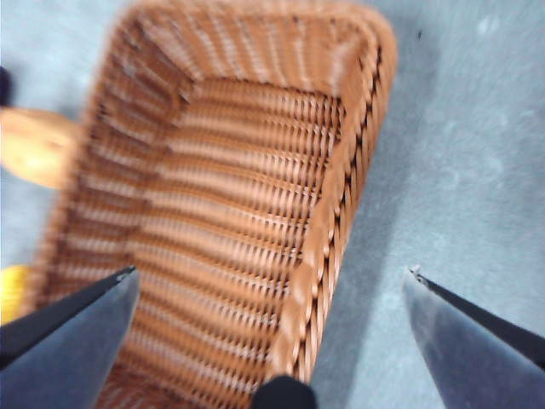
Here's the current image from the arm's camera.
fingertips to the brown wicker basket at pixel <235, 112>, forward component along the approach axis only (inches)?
6.7 inches.
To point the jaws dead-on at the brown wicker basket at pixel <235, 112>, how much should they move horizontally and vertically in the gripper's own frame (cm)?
3.1 centimeters to the left, then 3.3 centimeters up.
